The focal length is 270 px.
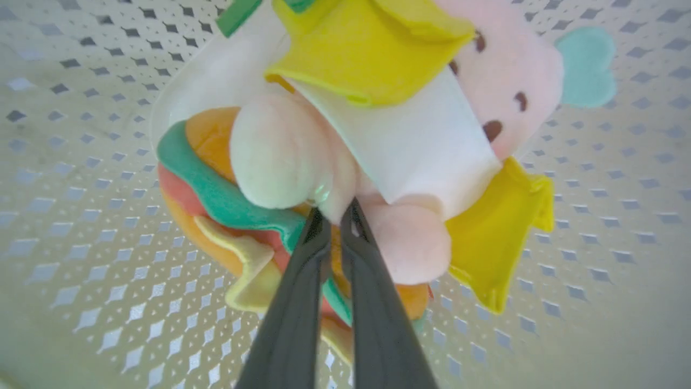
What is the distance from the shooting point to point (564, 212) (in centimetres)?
14.5

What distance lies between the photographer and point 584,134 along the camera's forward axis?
0.500 feet

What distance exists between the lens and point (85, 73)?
114mm

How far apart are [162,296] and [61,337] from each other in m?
0.040

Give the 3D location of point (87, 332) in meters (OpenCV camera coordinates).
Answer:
(-0.097, 0.056, 0.096)

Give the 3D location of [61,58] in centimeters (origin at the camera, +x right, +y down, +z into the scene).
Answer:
(-11.5, -5.3, 10.2)

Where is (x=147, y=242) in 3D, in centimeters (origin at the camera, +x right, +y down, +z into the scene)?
(-10.0, 2.8, 13.5)

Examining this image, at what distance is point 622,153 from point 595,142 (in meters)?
0.017

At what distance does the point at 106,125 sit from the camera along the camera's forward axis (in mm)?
130

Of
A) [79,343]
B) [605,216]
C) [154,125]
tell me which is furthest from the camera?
[154,125]

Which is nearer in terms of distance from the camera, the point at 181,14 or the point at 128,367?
the point at 128,367

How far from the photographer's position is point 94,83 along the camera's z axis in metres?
0.120

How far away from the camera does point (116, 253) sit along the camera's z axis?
0.119 metres

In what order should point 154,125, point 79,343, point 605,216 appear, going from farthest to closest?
point 154,125 > point 605,216 > point 79,343

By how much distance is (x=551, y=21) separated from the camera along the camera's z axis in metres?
0.145

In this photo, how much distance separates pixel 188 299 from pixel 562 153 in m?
0.237

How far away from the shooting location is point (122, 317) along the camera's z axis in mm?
108

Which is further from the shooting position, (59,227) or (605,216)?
(605,216)

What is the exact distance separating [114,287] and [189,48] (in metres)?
0.130

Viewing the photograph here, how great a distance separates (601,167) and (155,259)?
24.5cm

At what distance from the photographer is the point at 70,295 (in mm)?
97

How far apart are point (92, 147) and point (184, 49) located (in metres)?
0.071

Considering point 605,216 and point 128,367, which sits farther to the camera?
point 605,216
